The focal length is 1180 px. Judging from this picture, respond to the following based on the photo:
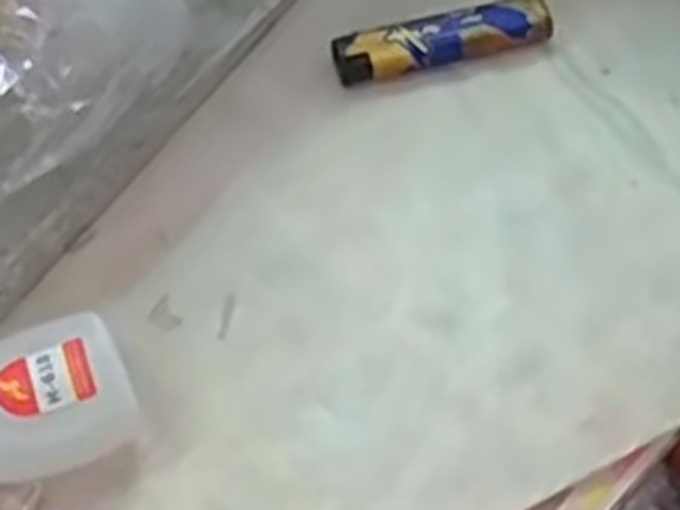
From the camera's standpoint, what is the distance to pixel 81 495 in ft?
1.231

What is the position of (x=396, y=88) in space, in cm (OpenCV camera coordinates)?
(2.0, -6.1, 43.9)

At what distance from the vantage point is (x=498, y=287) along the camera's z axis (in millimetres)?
412

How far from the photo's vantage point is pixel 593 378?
39.9cm

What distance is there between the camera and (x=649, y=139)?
0.434m

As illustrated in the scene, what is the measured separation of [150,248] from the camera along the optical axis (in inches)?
16.10

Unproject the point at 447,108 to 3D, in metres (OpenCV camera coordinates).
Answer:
(0.039, -0.054, 0.437)

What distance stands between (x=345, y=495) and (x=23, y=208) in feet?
0.482

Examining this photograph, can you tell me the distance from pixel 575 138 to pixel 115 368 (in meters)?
0.187

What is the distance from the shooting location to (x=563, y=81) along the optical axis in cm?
44.5

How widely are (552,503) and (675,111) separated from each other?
15.2 centimetres

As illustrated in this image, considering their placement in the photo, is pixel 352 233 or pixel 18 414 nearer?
pixel 18 414

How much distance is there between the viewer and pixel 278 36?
0.449 m

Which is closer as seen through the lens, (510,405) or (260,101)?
(510,405)

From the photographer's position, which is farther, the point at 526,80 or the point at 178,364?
the point at 526,80

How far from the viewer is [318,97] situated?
438 millimetres

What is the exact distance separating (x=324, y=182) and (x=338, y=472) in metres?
0.105

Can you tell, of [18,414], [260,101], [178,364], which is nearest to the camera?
[18,414]

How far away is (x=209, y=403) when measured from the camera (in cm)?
38.8

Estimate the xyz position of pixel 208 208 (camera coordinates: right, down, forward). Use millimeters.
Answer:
(-47, -16, 417)

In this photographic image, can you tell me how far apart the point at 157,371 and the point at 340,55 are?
0.137 m

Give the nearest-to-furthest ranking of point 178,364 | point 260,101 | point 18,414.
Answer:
1. point 18,414
2. point 178,364
3. point 260,101

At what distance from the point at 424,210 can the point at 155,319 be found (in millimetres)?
103
